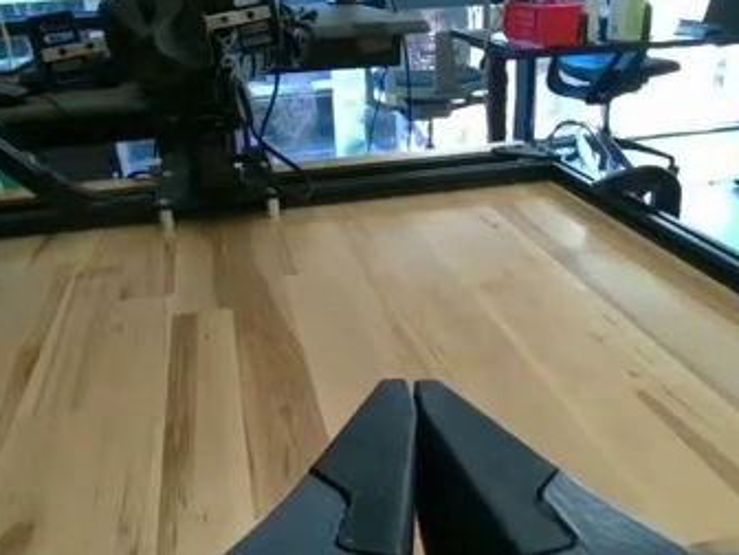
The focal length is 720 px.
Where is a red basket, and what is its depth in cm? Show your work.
Location: (542, 23)
Endpoints: (504, 24), (581, 24)
Size in pixels = 581 - 504 = 77 px
Actual size ≈ 26.9 cm
Depth = focal length * actual size / size in pixels = 720 * 26.9 / 77 = 251.5 cm
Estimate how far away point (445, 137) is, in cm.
323.8
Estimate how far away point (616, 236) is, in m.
0.633
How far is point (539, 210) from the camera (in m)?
0.703
